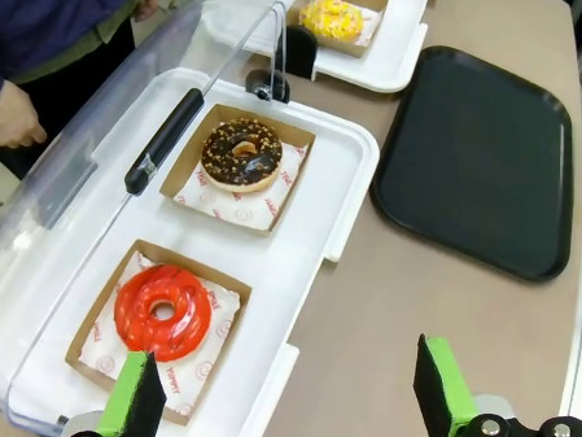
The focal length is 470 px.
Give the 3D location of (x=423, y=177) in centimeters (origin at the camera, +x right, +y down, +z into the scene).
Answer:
(16.2, -5.0, 55.9)

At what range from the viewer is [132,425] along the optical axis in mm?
103

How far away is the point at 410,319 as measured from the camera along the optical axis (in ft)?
1.531

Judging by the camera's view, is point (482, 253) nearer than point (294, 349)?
No

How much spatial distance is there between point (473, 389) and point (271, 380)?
20.7 centimetres

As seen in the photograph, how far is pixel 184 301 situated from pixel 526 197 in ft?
1.438

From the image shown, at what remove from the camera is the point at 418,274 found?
1.617ft

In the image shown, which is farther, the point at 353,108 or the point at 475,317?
the point at 353,108

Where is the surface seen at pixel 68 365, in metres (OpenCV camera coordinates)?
(-0.212, 0.142, 0.401)

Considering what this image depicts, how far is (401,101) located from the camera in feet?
2.000

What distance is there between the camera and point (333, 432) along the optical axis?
404mm

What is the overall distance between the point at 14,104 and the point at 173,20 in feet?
1.090

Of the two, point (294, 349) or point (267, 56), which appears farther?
point (267, 56)

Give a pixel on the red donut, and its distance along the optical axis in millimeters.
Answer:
(160,310), 425 millimeters

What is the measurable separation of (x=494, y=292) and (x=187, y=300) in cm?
33.0

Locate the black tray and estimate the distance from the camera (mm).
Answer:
[477,160], 580 mm

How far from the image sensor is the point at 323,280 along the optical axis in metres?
0.482

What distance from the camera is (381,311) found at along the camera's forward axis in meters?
0.469

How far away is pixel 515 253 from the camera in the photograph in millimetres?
516
